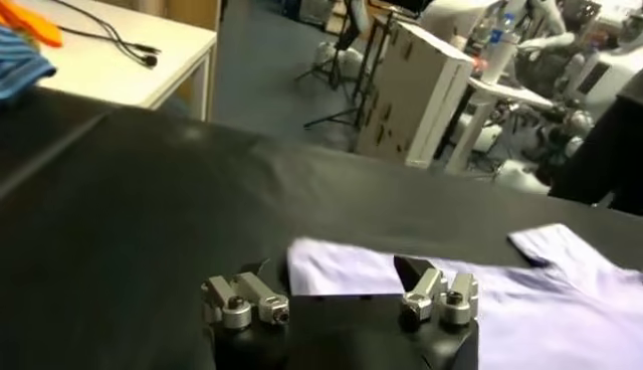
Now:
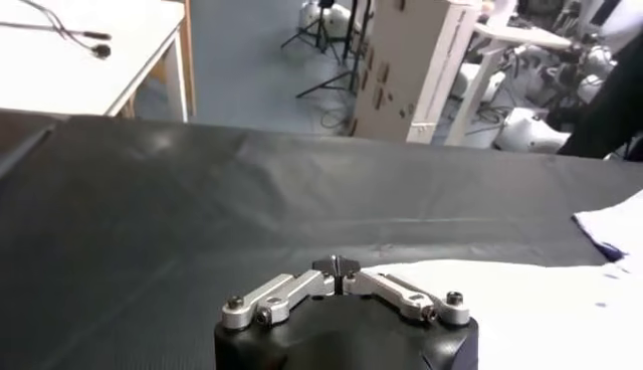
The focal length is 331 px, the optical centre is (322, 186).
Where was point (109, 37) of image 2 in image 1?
[155, 51]
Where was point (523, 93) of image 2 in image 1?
[520, 148]
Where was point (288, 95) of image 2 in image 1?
[298, 123]
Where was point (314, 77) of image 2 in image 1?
[323, 110]
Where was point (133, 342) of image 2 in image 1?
[162, 261]
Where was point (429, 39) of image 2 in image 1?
[427, 86]
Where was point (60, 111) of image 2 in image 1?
[116, 101]
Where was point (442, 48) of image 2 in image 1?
[438, 95]
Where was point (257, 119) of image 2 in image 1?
hidden
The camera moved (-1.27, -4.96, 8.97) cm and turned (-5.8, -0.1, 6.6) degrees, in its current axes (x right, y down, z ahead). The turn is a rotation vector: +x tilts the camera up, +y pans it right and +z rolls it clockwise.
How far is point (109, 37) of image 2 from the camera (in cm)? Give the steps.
Match in image 1: (155, 51)
Lens distortion: small
Without the rotation = (155, 51) rotated by (5.8, 0.1, -6.6) degrees = (131, 32)
Parallax in x = 131 − 109 = 22 px
Pixels from centre = 131 − 322 = -191 px
Depth = (focal length × move right − pixels from centre × move ahead) / parallax = (331 × (-1.27) − (-191) × 8.97) / 22 = (-420.37 − (-1713.27)) / 22 = 1292.9 / 22 = 58.8 cm
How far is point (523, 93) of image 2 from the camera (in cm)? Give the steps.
Match in image 1: (520, 148)
Lens distortion: small
Without the rotation = (520, 148) rotated by (5.8, 0.1, -6.6) degrees = (517, 90)
Parallax in x = 517 − 523 = -6 px, too small to triangulate
Depth ≈ 309.8 cm
